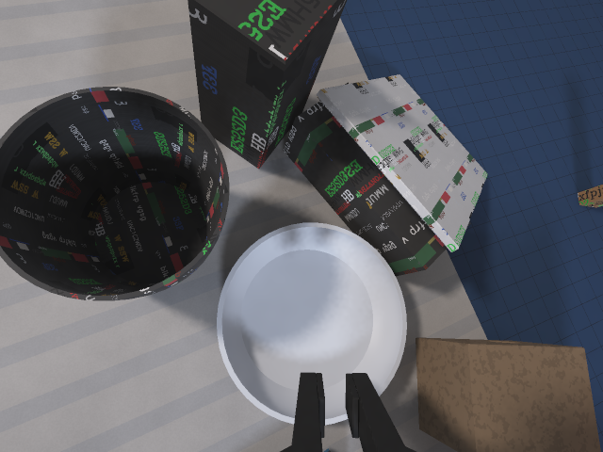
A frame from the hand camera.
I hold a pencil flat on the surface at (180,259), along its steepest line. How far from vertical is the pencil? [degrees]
90 degrees.

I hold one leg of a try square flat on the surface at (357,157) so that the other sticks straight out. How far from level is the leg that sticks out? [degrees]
90 degrees.

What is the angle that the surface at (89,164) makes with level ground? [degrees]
81 degrees.

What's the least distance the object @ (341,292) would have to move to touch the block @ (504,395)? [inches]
0.7 in.

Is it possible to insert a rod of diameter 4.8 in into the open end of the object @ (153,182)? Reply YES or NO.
NO.

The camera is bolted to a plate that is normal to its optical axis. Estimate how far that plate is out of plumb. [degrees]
71 degrees.

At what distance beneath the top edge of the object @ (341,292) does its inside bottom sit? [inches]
0.7 in.

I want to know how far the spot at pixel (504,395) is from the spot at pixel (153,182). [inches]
8.2 in.

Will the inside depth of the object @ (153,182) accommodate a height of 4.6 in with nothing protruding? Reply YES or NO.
NO.

